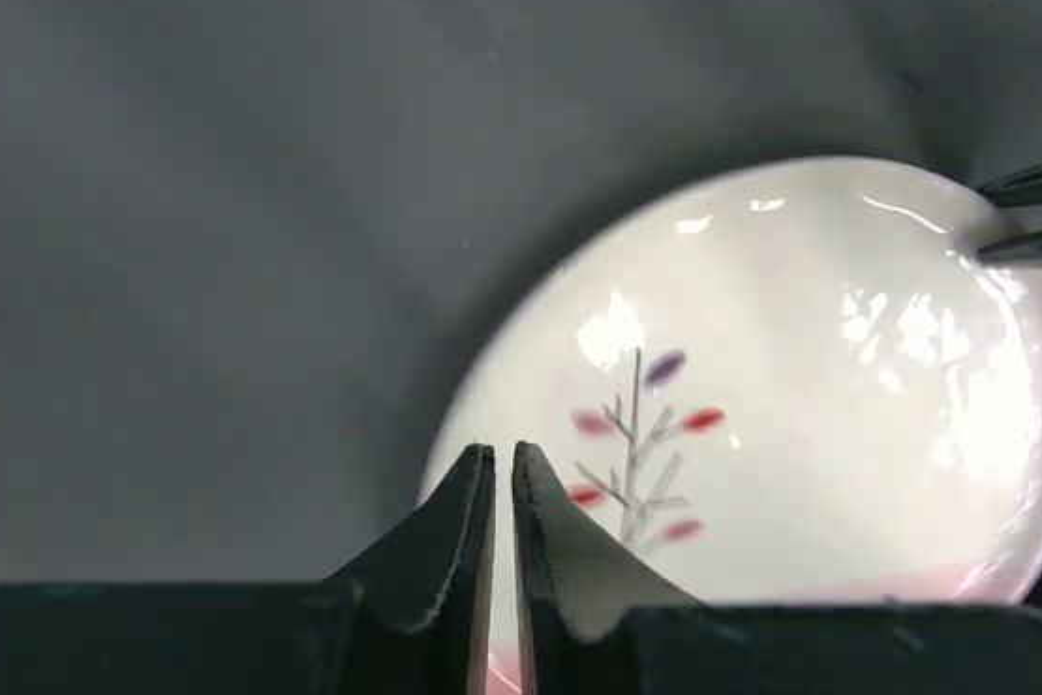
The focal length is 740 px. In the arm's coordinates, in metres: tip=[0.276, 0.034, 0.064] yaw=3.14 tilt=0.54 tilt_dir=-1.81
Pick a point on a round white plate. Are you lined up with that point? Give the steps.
Round white plate: pixel (774, 378)
Spot straight below the gripper: (480, 384)
Offset right in the image ≈ 0.082 m
Offset up in the image ≈ -0.004 m
Image right, in the arm's axes = (cos(yaw), sin(yaw)) = (cos(3.14), sin(3.14)) = (-1.000, 0.002)
Image up, in the arm's axes = (-sin(yaw), cos(yaw)) = (-0.002, -1.000)
Move = offset right · image right + offset up · image up = 0.082 · (-1.000, 0.002) + (-0.004) · (-0.002, -1.000) = (-0.082, 0.004) m
New position = tip + move = (0.276, 0.034) + (-0.082, 0.004) = (0.194, 0.038) m
Length of the move = √((-0.082)² + 0.004²) = 0.082 m
Lined up (within 0.02 m)? 0.082 ≥ 0.02, so no
